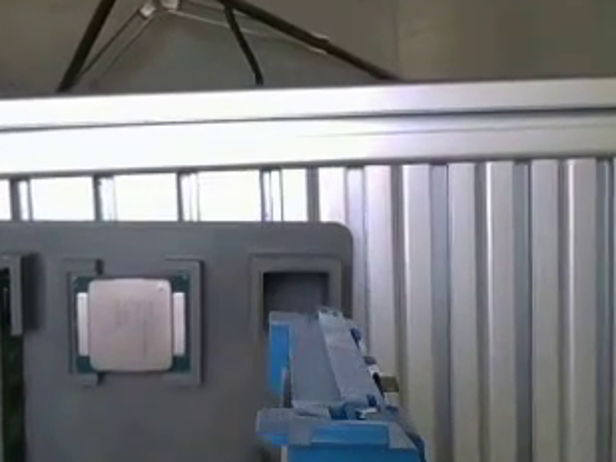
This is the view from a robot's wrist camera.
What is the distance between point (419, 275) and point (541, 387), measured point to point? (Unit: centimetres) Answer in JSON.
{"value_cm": 8.2}
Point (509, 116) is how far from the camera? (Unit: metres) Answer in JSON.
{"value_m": 0.395}
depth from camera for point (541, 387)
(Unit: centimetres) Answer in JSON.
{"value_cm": 39.2}
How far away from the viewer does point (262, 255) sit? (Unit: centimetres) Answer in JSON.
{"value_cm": 35.7}
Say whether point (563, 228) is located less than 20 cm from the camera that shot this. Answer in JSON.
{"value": false}
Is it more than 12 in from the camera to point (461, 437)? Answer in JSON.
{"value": true}
